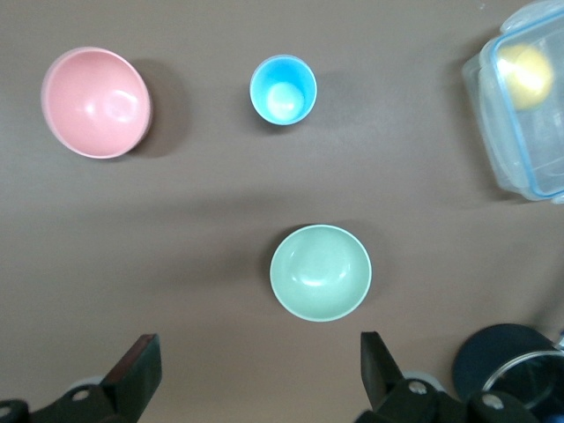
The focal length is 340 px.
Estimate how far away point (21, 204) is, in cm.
50.1
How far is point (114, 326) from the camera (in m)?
0.53
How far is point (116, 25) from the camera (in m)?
0.46
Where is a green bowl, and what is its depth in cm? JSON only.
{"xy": [320, 266], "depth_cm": 50.3}
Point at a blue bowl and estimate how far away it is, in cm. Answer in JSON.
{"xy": [283, 81], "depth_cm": 45.4}
